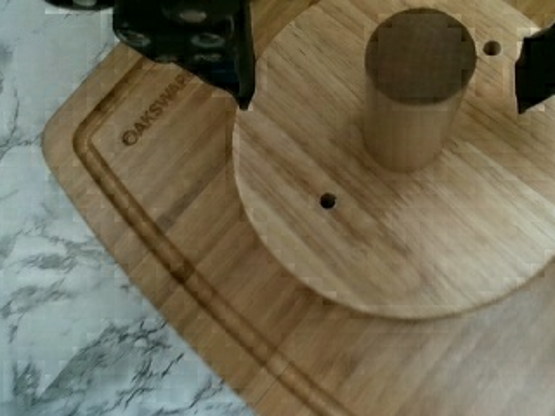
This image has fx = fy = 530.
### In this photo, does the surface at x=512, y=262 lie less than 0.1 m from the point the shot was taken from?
No.

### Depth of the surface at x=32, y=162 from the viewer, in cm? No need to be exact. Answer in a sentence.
From the lens, the surface at x=32, y=162 is about 29 cm away.

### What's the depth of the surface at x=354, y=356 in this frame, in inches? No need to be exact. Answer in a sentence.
The estimated depth of the surface at x=354, y=356 from the camera is 9 in.

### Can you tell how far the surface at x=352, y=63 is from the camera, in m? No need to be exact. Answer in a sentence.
The depth of the surface at x=352, y=63 is 0.22 m.

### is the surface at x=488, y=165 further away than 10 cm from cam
Yes.

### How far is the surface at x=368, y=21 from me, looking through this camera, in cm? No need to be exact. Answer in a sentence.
The camera sees the surface at x=368, y=21 at a depth of 23 cm.

